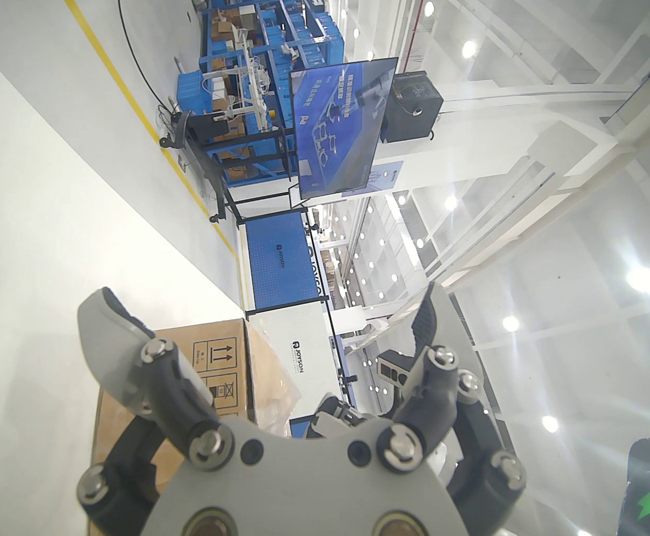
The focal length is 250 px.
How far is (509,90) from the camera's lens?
3.310m

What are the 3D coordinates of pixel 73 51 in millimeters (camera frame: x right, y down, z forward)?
(-1193, -1042, 1004)

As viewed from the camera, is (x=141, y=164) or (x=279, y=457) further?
(x=141, y=164)

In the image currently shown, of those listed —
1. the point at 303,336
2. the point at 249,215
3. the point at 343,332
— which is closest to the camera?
the point at 303,336

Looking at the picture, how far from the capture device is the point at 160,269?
0.404m

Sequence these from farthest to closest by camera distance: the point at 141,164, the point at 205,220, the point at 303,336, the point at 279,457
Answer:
the point at 303,336, the point at 205,220, the point at 141,164, the point at 279,457

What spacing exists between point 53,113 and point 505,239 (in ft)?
17.607

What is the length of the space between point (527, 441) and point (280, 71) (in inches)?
264.23

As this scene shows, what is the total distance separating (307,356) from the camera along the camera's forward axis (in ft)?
9.982

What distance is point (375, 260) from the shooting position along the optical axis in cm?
636.3

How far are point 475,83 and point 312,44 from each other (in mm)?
2297

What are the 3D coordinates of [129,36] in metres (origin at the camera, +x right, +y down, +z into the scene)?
(-1.339, -1.607, 1.536)

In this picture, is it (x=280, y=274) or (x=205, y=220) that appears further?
(x=280, y=274)

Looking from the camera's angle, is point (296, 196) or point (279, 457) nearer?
point (279, 457)

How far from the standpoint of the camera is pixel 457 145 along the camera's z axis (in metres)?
3.417

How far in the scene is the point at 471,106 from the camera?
330.7 cm

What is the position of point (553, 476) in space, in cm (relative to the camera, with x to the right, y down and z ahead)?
(352.1, 317.9, 354.2)

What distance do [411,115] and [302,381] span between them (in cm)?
339.3

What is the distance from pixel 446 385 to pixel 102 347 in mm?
108

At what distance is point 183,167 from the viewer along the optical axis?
2.135 metres

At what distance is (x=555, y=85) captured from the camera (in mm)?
3210

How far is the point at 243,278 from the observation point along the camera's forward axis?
337.5 cm

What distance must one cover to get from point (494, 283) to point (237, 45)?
5.692 meters
